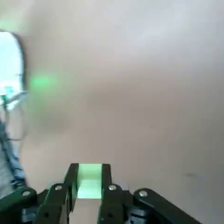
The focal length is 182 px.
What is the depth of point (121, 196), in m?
0.101
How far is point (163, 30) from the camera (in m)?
0.239
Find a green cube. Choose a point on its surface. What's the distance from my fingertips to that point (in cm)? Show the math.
Where the fingertips would meet: pixel (91, 173), depth ≈ 15.6 cm
Green cube: pixel (89, 185), depth ≈ 13.3 cm
Forward = object depth − fingertip depth = 13.3 − 15.6 = -2.3 cm
Right of the fingertips ≈ 0.0 cm
Down from the fingertips ≈ 0.2 cm
Straight-line distance = √(forward² + right² + down²) = √((-2.3)² + 0.0² + 0.2²) = 2.3 cm
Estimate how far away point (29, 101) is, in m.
0.499
